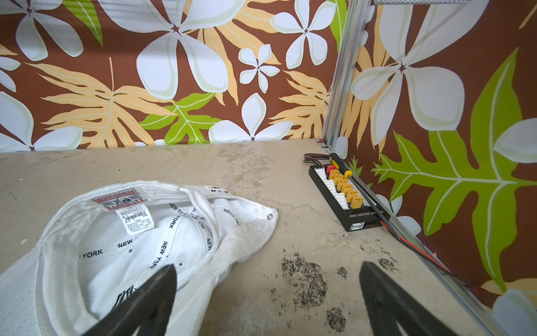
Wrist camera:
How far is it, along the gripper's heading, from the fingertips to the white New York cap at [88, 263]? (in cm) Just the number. 7.4
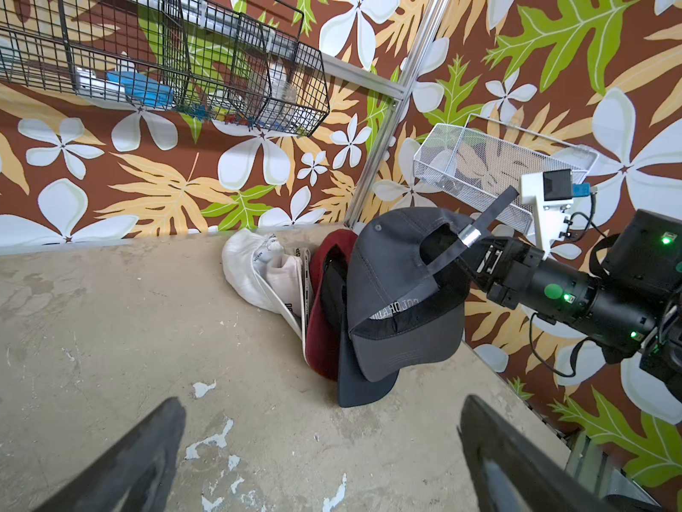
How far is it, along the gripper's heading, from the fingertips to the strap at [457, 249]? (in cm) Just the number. 21.8
